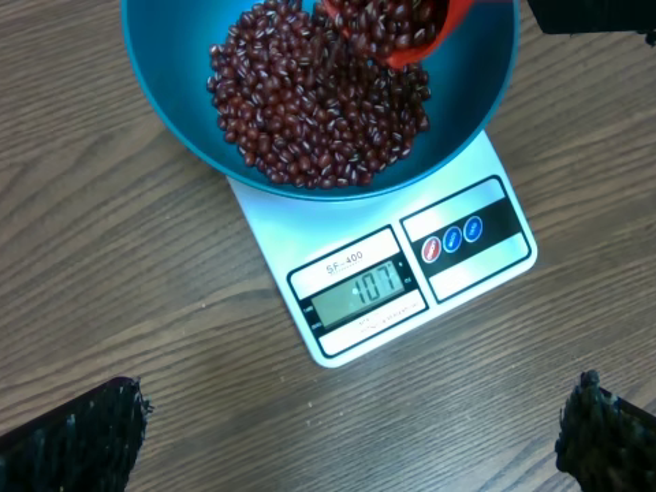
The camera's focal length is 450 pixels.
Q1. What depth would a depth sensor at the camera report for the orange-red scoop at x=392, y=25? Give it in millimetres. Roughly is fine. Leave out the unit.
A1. 155

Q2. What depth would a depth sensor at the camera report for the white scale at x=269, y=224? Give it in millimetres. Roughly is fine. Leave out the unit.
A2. 258

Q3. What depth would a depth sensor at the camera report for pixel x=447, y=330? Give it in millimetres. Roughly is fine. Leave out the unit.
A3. 274

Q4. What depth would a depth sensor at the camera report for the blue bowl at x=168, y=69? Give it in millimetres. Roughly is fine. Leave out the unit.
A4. 210

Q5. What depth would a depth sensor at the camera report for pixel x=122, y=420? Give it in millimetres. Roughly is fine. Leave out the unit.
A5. 92

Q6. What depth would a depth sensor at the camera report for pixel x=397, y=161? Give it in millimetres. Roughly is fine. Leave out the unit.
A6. 238

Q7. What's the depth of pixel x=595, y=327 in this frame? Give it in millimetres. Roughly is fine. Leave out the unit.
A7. 275

